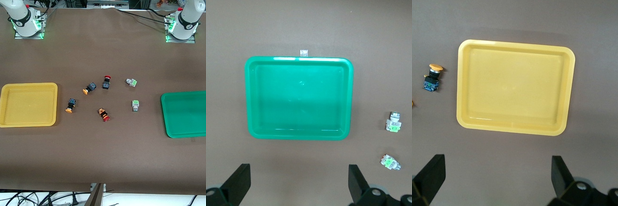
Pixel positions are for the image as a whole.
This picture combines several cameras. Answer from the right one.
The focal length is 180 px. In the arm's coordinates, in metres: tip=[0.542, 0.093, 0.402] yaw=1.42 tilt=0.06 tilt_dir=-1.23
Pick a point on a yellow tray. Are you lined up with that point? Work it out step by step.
Yellow tray: pixel (460, 83)
Spot straight below the gripper: (514, 94)
Offset right in the image ≈ -0.158 m
Offset up in the image ≈ 0.039 m
Image right, in the arm's axes = (cos(yaw), sin(yaw)) = (cos(1.42), sin(1.42)) = (0.150, 0.989)
Image up, in the arm's axes = (-sin(yaw), cos(yaw)) = (-0.989, 0.150)
Move = offset right * image right + offset up * image up = -0.158 * (0.150, 0.989) + 0.039 * (-0.989, 0.150) = (-0.062, -0.150) m
Goal = tip + move = (0.542, 0.093) + (-0.062, -0.150) = (0.480, -0.057) m
Distance to move = sqrt((-0.062)^2 + (-0.150)^2) = 0.162 m
Lined up (within 0.02 m)? 0.162 >= 0.02, so no
